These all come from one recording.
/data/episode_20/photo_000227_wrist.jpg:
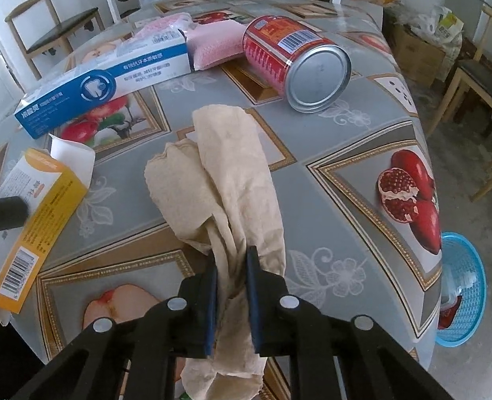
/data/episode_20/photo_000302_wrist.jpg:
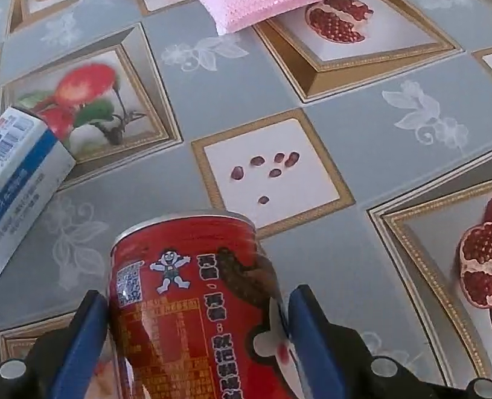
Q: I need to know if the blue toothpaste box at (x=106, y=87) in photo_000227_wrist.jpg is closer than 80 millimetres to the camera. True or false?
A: False
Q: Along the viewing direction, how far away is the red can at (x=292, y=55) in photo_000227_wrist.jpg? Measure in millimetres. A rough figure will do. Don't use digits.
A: One hundred forty-seven millimetres
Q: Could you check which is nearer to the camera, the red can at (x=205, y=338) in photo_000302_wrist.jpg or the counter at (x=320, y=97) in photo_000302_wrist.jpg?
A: The red can
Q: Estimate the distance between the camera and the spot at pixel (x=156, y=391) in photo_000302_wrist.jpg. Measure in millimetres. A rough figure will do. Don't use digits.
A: Ninety-three millimetres
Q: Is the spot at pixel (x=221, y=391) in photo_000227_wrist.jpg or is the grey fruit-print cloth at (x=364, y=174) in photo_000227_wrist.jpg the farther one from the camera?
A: The grey fruit-print cloth at (x=364, y=174) in photo_000227_wrist.jpg
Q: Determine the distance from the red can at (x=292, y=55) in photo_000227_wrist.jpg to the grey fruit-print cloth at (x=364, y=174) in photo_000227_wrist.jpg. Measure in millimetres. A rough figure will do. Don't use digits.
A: Ninety-five millimetres
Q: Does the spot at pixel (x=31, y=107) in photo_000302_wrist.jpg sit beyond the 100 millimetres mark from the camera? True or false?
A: True
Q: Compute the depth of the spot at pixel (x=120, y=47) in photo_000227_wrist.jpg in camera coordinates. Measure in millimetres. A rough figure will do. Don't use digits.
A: One hundred ninety millimetres
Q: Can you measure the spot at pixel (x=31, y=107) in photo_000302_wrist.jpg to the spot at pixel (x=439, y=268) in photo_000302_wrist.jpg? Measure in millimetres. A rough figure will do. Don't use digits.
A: Two hundred eighty millimetres
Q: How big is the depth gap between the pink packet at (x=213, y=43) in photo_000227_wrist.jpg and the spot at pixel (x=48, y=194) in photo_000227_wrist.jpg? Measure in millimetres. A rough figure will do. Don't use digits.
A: Eighty-nine millimetres
